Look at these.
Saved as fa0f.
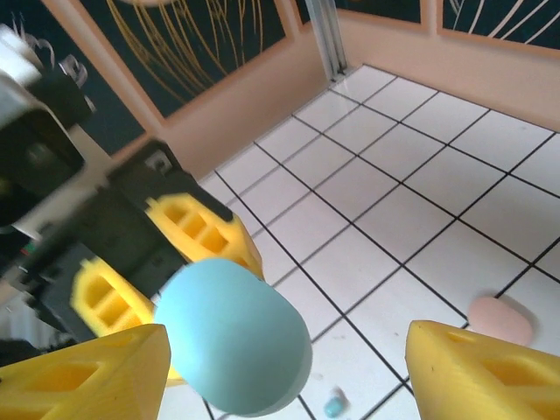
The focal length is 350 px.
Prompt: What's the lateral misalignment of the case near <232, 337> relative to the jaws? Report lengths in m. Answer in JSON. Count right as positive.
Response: {"right_m": -0.017}

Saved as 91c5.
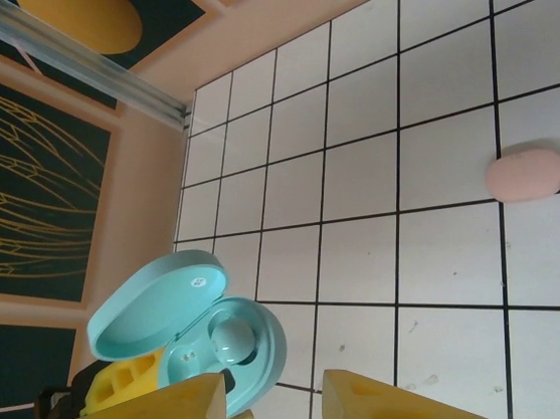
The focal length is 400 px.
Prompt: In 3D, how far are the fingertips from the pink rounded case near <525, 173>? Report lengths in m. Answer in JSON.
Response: {"answer_m": 0.344}

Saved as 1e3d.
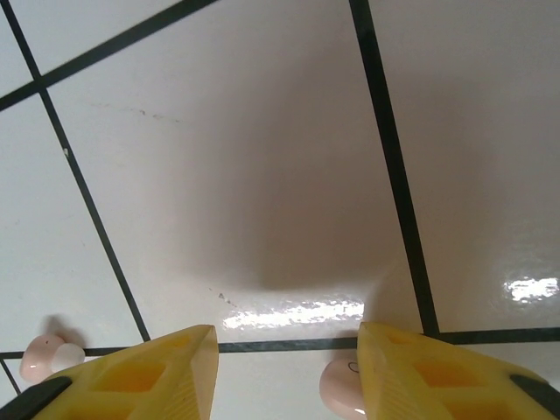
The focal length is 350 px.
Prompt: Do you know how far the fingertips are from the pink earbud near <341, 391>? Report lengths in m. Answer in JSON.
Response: {"answer_m": 0.023}

